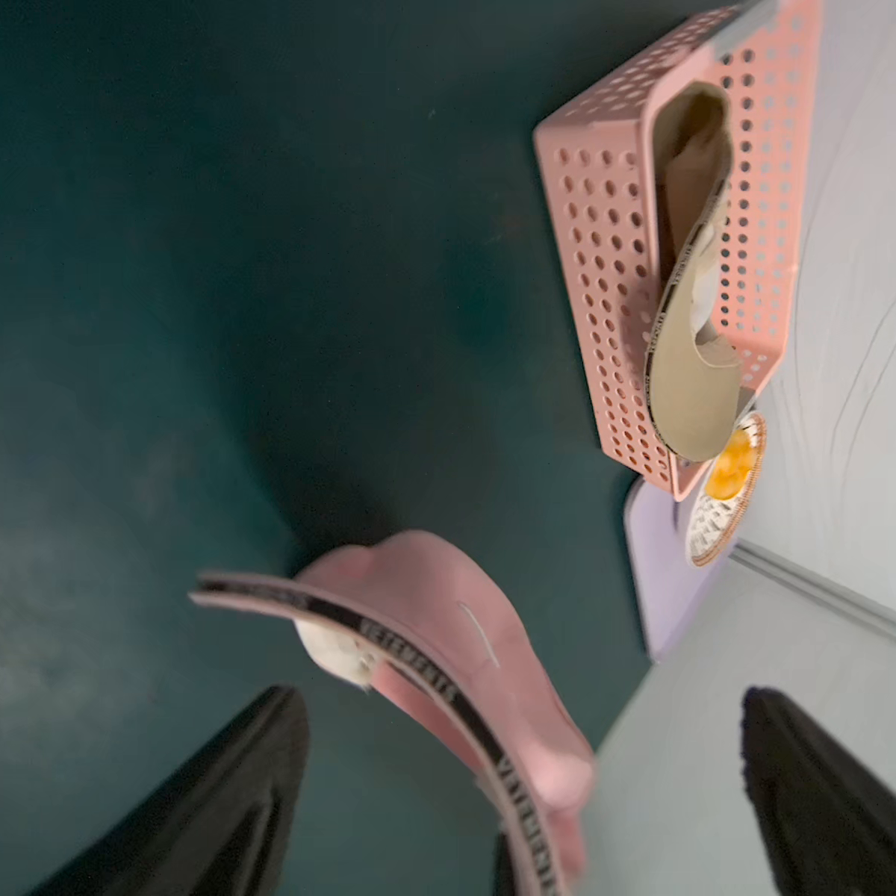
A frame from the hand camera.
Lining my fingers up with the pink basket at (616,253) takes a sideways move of 6 cm right.
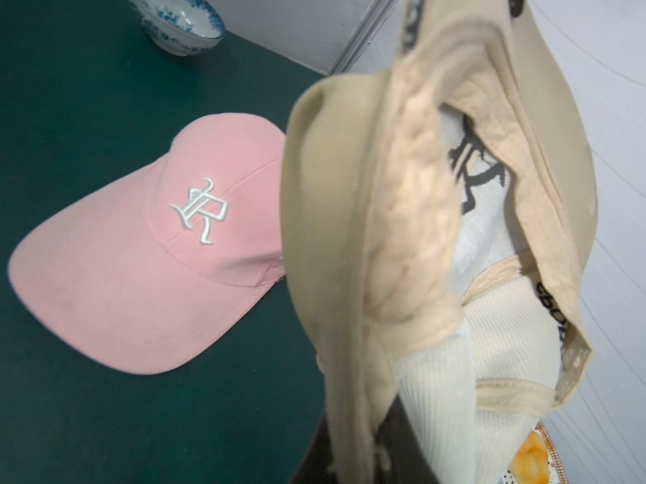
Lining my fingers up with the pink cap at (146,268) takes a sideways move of 19 cm left.
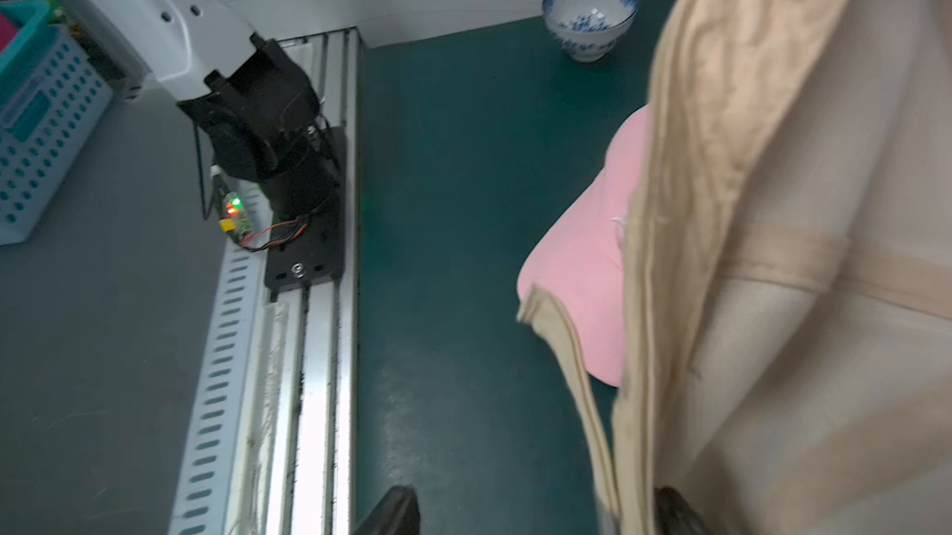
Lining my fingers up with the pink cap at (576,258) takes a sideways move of 5 cm right.
